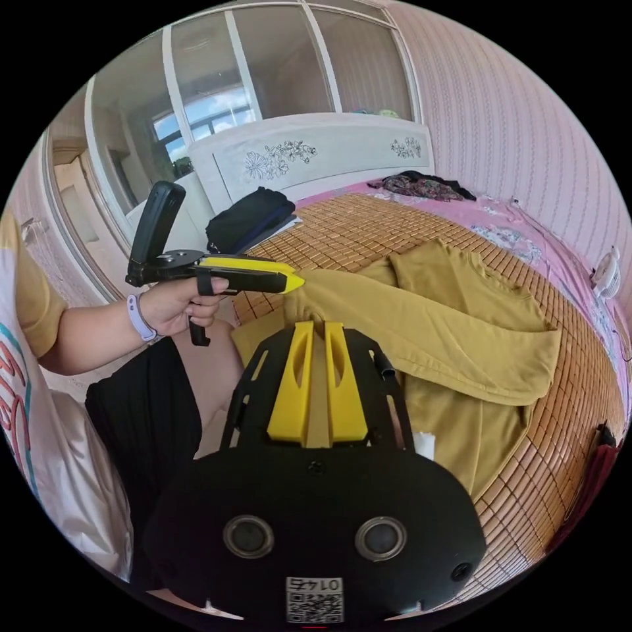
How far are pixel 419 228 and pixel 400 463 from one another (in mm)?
827

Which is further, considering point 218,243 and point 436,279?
point 218,243

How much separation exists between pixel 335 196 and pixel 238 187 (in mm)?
627

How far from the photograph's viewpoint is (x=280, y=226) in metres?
0.766

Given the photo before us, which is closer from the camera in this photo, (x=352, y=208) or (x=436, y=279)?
(x=436, y=279)

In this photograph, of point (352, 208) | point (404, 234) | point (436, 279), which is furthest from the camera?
point (352, 208)

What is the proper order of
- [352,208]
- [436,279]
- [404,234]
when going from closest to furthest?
[436,279], [404,234], [352,208]

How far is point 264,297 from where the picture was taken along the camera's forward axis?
19.39 inches

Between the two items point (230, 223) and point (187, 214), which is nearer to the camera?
point (230, 223)

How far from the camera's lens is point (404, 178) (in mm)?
1055

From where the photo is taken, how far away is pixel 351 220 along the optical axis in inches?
29.64

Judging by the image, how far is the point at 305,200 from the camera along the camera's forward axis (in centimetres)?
108.6

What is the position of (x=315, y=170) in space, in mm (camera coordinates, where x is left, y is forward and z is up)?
(8, 1009, 1030)

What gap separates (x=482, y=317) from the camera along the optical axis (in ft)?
1.046

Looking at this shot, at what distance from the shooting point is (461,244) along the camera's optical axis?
0.526 m

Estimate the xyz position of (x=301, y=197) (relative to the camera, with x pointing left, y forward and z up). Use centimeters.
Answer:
(10.7, 109.2, 84.8)

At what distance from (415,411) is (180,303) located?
336mm

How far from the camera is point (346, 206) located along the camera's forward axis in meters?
0.896

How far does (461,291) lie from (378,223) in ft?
1.558

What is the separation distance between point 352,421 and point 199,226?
145.3 cm

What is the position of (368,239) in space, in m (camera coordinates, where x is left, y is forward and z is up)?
(-0.187, 0.609, 0.293)

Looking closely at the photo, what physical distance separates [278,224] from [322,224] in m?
0.199

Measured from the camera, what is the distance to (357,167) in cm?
109.5
